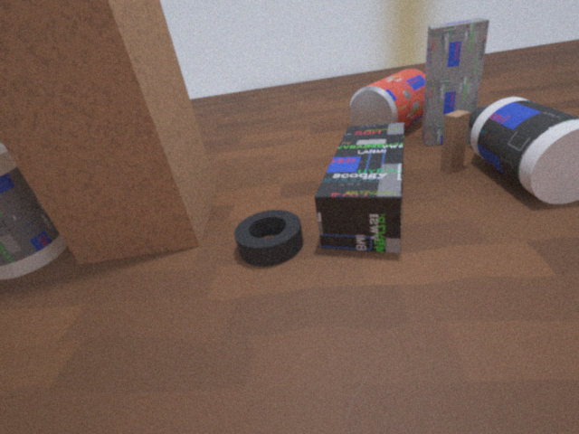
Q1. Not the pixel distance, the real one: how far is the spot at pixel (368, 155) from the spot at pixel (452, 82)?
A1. 0.17 m

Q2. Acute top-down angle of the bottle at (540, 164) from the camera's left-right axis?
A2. 90 deg

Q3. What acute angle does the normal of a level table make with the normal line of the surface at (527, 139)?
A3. 54 deg

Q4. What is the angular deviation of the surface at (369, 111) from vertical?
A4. 0 deg

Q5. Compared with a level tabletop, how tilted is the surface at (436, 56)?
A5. 90 deg

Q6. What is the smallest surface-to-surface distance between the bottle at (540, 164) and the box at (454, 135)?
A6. 0.01 m

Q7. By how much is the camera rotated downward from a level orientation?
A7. 31 deg

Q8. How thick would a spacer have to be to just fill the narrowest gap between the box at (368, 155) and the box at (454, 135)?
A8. 0.04 m

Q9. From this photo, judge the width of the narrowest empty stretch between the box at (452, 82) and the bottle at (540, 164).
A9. 0.01 m

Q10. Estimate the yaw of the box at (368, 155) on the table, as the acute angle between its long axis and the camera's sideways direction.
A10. 73 deg

